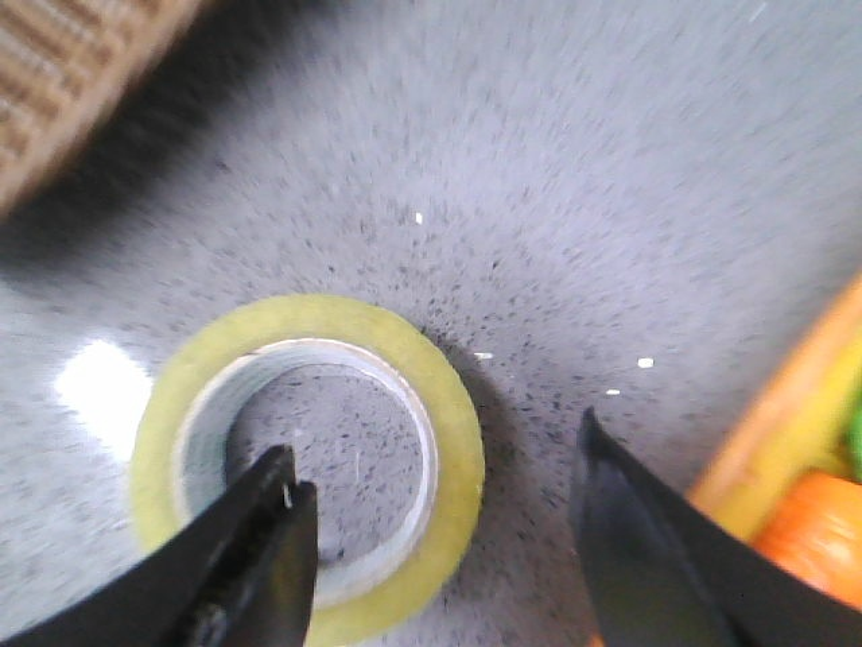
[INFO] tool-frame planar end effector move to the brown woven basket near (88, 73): left: 0.11 metres / up: 0.07 metres
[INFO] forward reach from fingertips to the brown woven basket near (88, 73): 0.12 metres
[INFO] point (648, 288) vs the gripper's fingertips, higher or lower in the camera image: higher
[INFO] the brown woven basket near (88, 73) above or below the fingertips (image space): above
